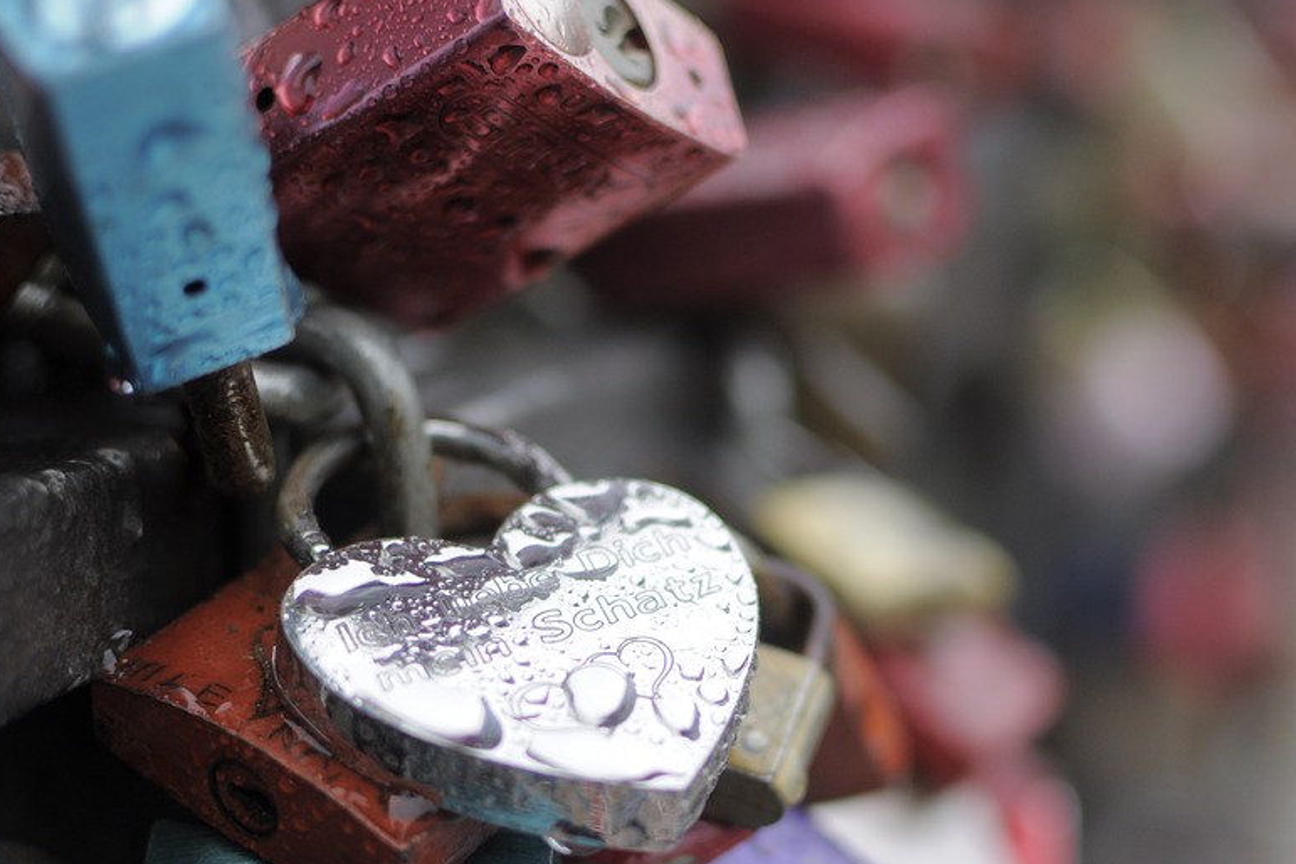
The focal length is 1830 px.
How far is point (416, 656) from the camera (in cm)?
14.6
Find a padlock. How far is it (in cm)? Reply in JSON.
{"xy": [479, 115], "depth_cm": 15.8}
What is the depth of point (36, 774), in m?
0.177
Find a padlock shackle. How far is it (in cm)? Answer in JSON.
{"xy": [441, 441], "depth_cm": 18.5}
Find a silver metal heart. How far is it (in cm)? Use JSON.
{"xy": [542, 661], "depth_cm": 14.9}
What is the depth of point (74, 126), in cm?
12.1
